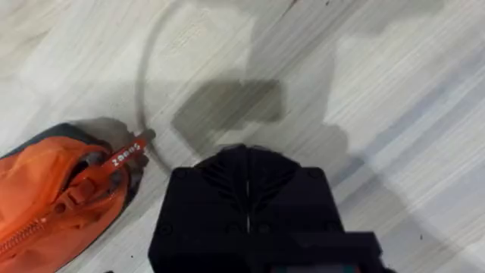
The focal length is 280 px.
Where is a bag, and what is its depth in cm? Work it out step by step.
Location: (64, 177)
Endpoints: (76, 127), (76, 255)
Span in the image = 255 - 127 = 128 px
True span ≈ 9.3 cm
Distance = focal length · true span / span in the image = 280 · 9.3 / 128 = 20.3 cm
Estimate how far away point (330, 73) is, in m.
0.19
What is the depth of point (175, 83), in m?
0.20
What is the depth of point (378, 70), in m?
0.19
